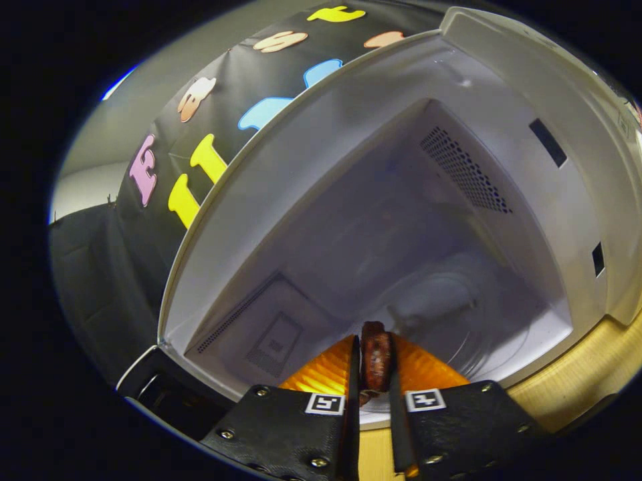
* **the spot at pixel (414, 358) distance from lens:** 9cm
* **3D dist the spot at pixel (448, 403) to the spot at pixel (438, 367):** 4cm
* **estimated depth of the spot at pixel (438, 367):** 8cm
